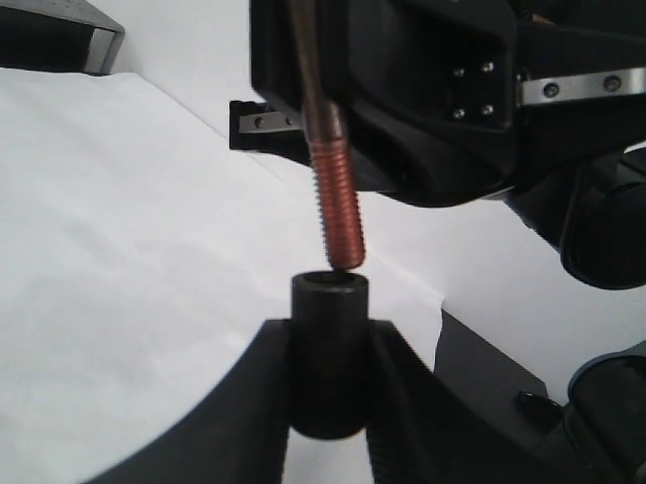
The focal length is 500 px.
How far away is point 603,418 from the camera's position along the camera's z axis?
348mm

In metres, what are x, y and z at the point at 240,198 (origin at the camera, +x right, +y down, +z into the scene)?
(-0.106, -0.029, 0.635)

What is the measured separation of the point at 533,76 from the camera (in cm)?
13.8

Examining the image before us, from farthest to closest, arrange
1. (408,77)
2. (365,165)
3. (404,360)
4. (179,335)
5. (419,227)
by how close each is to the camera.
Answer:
(419,227)
(179,335)
(365,165)
(408,77)
(404,360)

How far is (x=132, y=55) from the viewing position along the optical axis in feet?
2.648

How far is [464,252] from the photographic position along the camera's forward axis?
0.698 metres

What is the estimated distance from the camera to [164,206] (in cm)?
51.3

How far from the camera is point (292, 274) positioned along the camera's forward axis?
541 mm

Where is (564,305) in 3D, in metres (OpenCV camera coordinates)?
(0.321, 0.113, 0.669)

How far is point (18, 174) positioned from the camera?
425mm

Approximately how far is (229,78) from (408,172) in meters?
0.659

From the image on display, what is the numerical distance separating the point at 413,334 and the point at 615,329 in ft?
0.934

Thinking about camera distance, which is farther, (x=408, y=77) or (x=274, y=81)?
(x=408, y=77)

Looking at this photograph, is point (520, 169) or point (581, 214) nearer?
point (520, 169)

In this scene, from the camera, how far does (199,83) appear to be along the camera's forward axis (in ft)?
2.537

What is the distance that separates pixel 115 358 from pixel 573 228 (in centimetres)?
27.7

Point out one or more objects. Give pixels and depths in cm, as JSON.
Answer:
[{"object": "black sleeve", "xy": [328, 347], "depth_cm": 10.3}]
